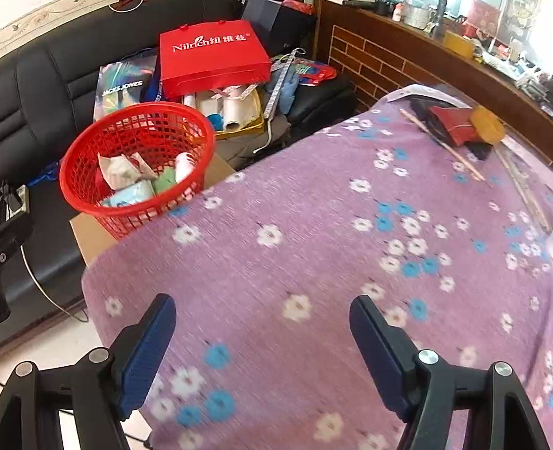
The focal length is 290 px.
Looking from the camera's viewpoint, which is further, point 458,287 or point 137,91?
point 137,91

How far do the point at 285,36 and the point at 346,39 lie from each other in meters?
0.258

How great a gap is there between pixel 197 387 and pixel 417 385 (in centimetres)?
18.1

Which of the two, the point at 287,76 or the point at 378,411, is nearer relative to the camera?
the point at 378,411

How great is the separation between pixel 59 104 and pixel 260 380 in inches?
43.95

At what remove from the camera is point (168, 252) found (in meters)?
0.262

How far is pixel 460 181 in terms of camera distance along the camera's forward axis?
370 mm

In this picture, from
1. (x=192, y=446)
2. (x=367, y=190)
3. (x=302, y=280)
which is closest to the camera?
(x=192, y=446)

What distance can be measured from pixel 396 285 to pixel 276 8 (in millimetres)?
1089

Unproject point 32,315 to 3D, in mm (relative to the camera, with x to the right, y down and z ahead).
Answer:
(-774, 293, 622)

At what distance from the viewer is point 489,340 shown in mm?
227

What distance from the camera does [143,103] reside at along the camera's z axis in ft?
1.177

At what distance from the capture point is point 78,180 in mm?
307

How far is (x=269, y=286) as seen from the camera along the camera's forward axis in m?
0.256

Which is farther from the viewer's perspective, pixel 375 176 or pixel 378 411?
pixel 375 176

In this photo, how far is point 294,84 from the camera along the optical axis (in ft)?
3.055

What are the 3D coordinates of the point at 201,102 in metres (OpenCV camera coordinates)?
(-0.242, -0.400, 0.842)

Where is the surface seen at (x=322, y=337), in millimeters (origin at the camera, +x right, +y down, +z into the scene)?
(41, 97, 231)

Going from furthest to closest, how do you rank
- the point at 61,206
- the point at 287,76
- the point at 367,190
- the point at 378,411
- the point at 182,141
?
the point at 287,76 → the point at 61,206 → the point at 182,141 → the point at 367,190 → the point at 378,411

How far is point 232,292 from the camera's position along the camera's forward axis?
247mm

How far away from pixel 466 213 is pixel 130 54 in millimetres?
1158

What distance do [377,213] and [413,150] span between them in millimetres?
164

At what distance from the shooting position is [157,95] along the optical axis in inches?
33.23
